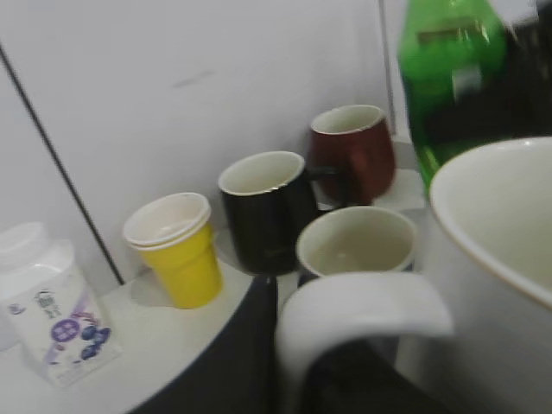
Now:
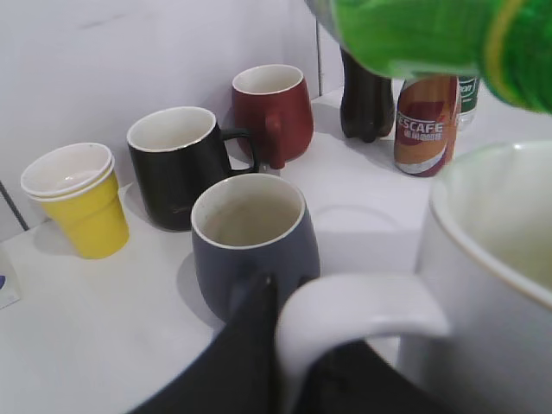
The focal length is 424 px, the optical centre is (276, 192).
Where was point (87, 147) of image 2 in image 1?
[181, 197]
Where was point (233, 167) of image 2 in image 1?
[320, 207]
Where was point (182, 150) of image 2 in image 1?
[273, 192]
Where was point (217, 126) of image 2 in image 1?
[304, 166]
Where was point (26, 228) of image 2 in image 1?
[122, 283]
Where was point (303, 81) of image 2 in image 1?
[383, 118]
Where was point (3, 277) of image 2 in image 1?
[107, 330]
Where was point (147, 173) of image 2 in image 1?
[239, 218]
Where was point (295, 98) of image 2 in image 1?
[376, 135]
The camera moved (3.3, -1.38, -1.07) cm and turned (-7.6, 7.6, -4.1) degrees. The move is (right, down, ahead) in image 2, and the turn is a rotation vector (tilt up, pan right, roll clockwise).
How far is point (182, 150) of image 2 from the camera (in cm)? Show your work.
In image 1: (273, 192)
Lens distortion: small
Without the rotation = (273, 192) rotated by (7.6, -7.6, 4.1) degrees = (218, 133)
Parallax in x = 218 - 182 = 36 px
Pixels from centre = 218 - 276 = -58 px
Depth = (focal length * move right - pixels from centre * move ahead) / parallax = (424 * 3.3 - (-58) * (-1.07)) / 36 = (1399.2 - 62.06) / 36 = 1337.14 / 36 = 37.1 cm
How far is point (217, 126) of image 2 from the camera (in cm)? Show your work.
In image 1: (304, 166)
Lens distortion: small
Without the rotation = (304, 166) rotated by (7.6, -7.6, 4.1) degrees = (252, 109)
Parallax in x = 252 - 217 = 35 px
Pixels from centre = 252 - 276 = -24 px
Depth = (focal length * move right - pixels from centre * move ahead) / parallax = (424 * 3.3 - (-24) * (-1.07)) / 35 = (1399.2 - 25.68) / 35 = 1373.52 / 35 = 39.2 cm
